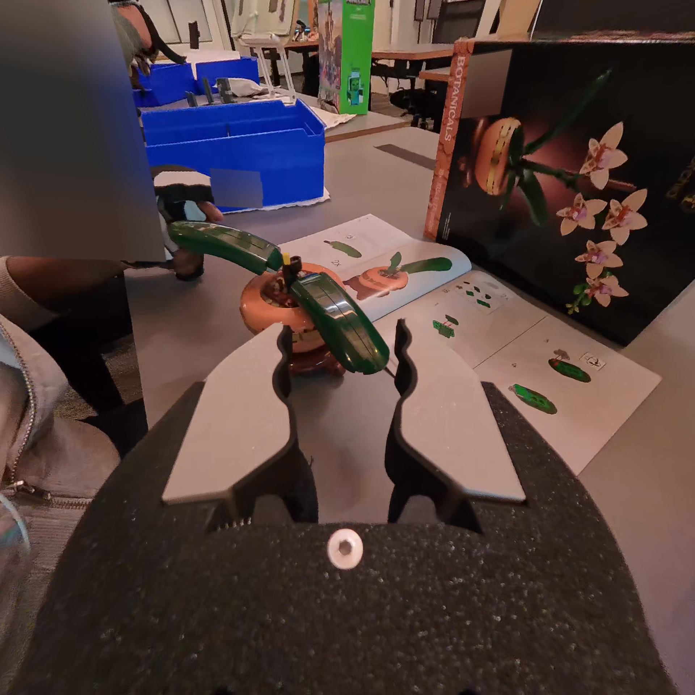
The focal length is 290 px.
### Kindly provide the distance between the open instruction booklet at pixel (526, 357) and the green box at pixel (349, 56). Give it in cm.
It comes to 96.3cm.

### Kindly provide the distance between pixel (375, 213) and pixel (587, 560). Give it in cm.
It comes to 48.3cm.

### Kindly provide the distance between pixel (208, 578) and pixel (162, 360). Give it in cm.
It comes to 27.4cm.

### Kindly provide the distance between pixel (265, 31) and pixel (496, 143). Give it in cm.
It comes to 108.2cm.

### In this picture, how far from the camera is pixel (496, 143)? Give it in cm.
It's 27.7cm away.

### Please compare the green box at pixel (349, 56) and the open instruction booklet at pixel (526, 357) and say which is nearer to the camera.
Looks like the open instruction booklet.

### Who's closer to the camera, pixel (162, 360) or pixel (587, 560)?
Pixel (587, 560) is in front.

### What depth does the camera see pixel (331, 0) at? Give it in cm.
Estimated at 75.7cm.

